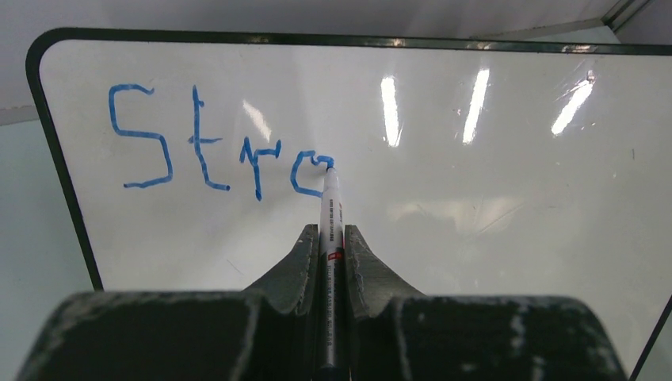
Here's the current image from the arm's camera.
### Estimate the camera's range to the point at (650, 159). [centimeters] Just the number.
21.6

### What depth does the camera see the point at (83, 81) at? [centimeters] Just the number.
17.4

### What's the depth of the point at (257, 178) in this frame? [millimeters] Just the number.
202

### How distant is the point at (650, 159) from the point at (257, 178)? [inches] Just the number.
9.8

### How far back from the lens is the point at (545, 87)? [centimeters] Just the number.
19.3

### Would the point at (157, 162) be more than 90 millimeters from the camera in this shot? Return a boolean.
True

